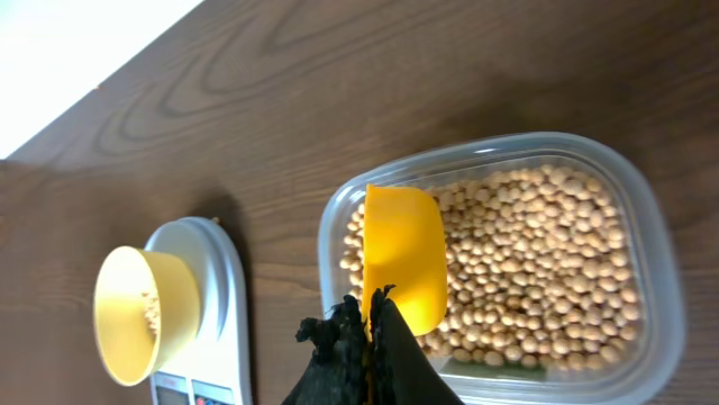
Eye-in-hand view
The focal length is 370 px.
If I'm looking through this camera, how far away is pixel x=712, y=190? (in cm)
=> 18 centimetres.
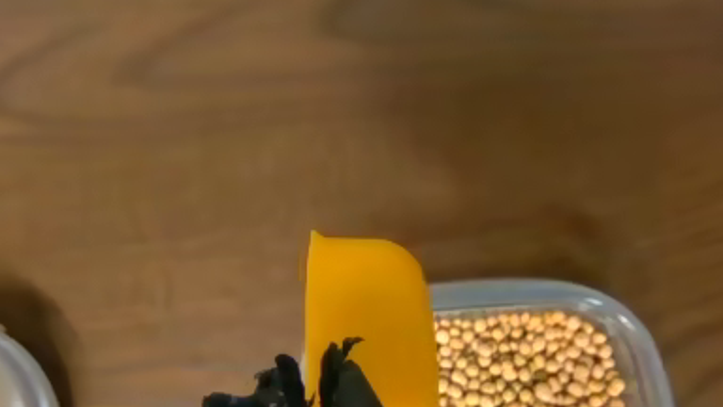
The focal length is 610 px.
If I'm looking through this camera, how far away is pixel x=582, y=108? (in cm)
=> 38 centimetres.
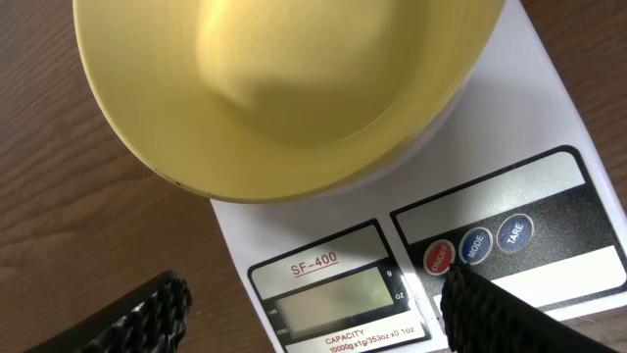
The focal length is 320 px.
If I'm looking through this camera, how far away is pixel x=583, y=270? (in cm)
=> 11 centimetres.
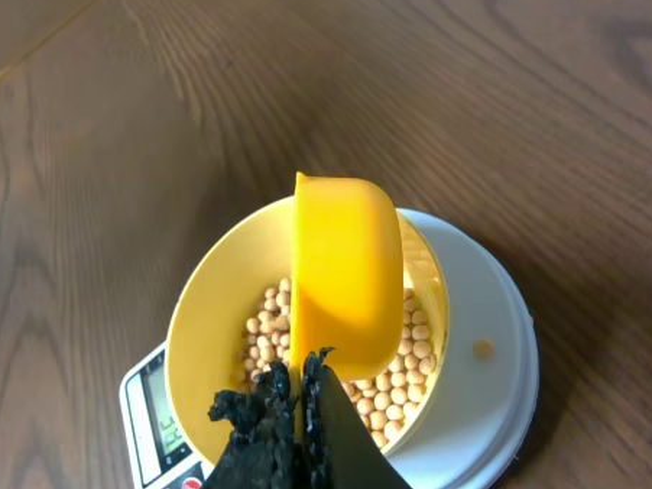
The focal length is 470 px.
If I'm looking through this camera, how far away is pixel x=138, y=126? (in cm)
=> 47 centimetres.
